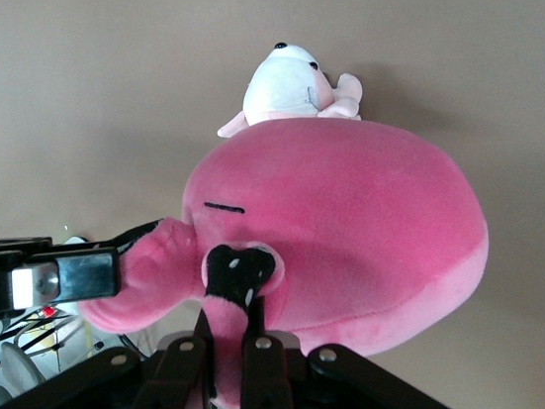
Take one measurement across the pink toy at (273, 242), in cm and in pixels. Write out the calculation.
True size ≈ 14.4 cm
Edge pixels: (192, 173), (394, 345)
Size in pixels = √((394 - 192)² + (345 - 173)²) = 265 px
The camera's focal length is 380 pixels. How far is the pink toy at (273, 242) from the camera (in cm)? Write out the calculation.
Distance = focal length × true size / size in pixels = 380 × 14.4 / 265 = 20.6 cm
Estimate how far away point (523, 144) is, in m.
0.436
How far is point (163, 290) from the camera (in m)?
0.190
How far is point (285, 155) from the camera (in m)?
0.220
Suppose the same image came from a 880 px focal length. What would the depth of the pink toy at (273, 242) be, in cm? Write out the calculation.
Distance = focal length × true size / size in pixels = 880 × 14.4 / 265 = 47.8 cm
